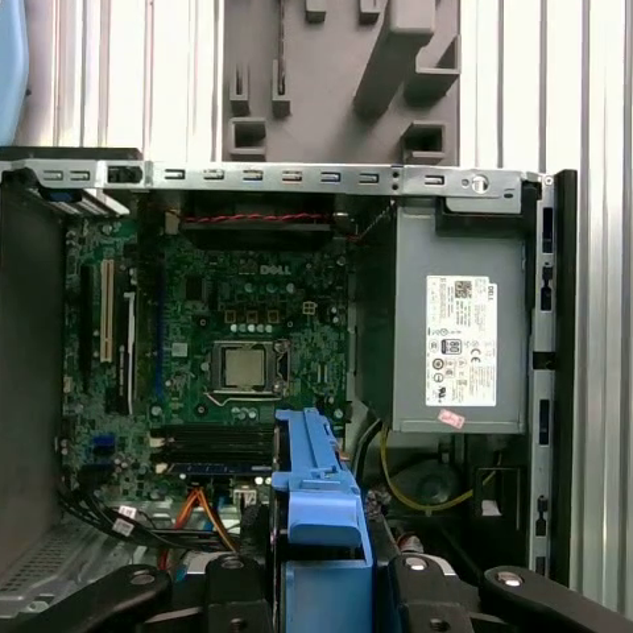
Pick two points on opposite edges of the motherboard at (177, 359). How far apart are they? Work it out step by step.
Real span ≈ 24.2 cm
Edges: (65, 355), (347, 365)
Apparent span = √((347 − 65)² + (365 − 355)²) = 282 px
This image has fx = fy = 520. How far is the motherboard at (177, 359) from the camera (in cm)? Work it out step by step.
Distance = focal length × real span ÷ apparent span = 520 × 24.2 ÷ 282 = 44.6 cm
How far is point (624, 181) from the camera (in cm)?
47.0
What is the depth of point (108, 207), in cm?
41.6
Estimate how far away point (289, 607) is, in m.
0.121
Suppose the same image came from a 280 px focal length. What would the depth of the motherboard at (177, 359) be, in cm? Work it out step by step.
Distance = focal length × real span ÷ apparent span = 280 × 24.2 ÷ 282 = 24.0 cm
